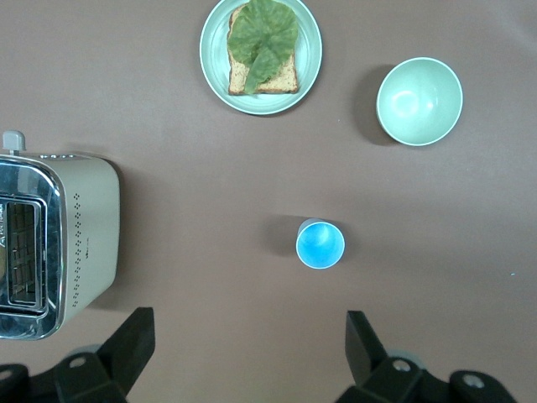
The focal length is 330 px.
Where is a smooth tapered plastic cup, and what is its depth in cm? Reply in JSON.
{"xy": [320, 239], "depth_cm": 58.3}
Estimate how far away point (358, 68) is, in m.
0.553
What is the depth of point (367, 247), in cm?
60.4
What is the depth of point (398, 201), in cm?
59.0
